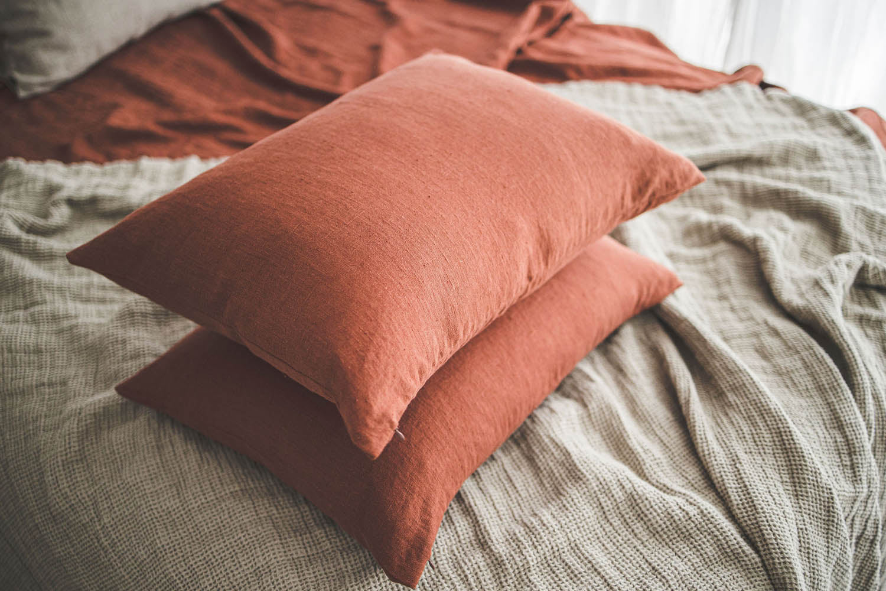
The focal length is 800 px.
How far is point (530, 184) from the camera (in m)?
0.95
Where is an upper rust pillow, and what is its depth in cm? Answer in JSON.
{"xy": [387, 227], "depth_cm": 85.7}
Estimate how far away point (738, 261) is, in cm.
122.0
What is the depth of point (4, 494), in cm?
98.6
